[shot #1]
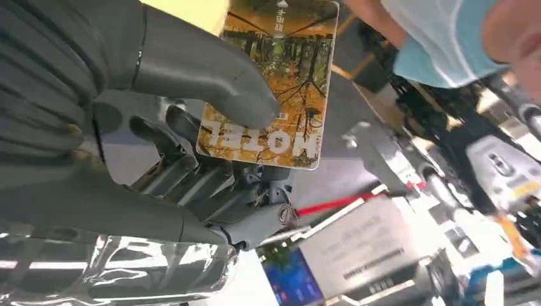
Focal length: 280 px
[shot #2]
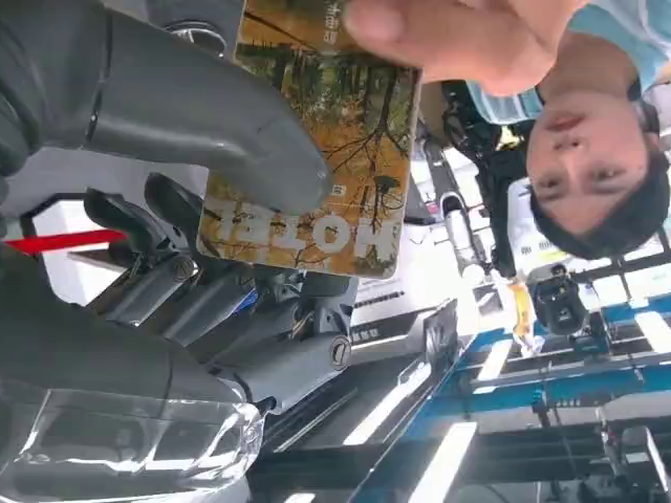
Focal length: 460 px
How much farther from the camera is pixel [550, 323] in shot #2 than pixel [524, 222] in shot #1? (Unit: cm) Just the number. 43
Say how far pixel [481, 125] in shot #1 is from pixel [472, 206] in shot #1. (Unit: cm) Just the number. 46
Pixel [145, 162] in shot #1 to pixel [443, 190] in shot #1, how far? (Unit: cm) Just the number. 203
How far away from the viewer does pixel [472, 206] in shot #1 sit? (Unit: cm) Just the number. 156
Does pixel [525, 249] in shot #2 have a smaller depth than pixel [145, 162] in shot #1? Yes
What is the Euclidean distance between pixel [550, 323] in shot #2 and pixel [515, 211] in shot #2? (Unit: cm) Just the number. 52
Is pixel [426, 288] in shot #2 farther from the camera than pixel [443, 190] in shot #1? Yes
